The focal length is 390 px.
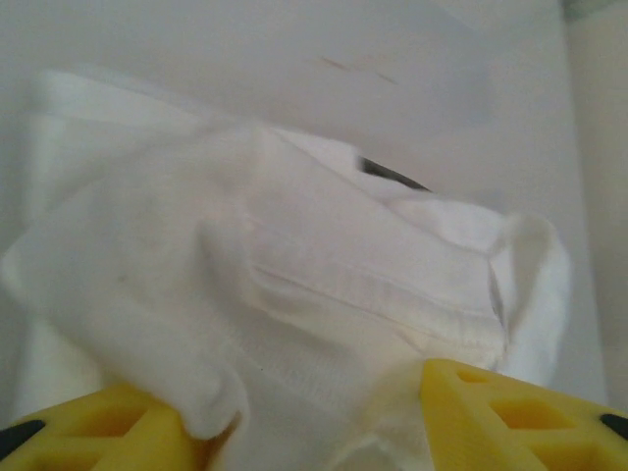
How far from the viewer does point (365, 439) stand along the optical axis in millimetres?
85

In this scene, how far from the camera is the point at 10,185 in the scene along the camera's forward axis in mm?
90

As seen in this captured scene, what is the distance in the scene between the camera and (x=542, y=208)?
0.363 meters

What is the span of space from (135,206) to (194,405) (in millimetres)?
41

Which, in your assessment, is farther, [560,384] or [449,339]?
[560,384]

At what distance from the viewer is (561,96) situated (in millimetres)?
452

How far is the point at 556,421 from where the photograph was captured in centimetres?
6.5

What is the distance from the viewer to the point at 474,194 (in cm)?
26.3

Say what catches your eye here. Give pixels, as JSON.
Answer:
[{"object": "shirt", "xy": [294, 275]}]

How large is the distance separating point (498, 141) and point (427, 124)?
0.360 ft

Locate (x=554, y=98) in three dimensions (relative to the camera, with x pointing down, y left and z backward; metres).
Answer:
(-0.154, -0.272, -0.432)

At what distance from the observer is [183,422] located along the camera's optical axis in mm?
69

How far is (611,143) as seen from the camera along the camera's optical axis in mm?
516

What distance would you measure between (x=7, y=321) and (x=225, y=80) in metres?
0.095

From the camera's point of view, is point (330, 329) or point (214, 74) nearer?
point (330, 329)

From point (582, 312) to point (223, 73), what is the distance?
468 mm

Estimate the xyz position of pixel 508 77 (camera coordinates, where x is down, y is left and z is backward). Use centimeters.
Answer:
(-13.8, -16.9, -33.3)

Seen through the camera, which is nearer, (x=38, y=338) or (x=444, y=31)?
(x=38, y=338)
